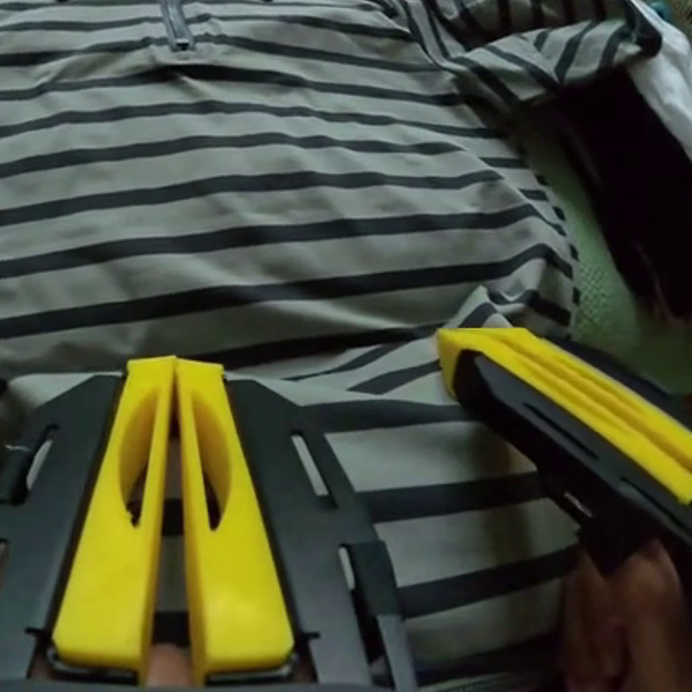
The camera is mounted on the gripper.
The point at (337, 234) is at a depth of 29.8 cm.
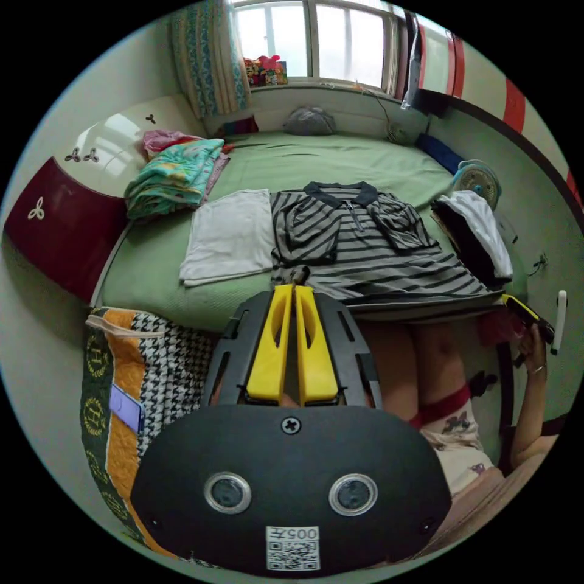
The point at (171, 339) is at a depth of 42.9 cm.
